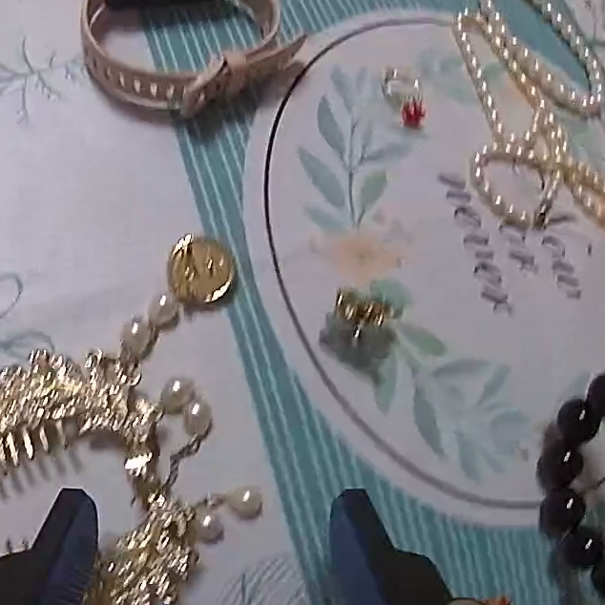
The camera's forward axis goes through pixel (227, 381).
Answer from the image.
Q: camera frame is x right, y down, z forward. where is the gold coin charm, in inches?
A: [-0.2, -0.8, 6.4]
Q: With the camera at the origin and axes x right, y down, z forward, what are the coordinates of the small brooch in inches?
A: [1.6, -0.3, 6.4]
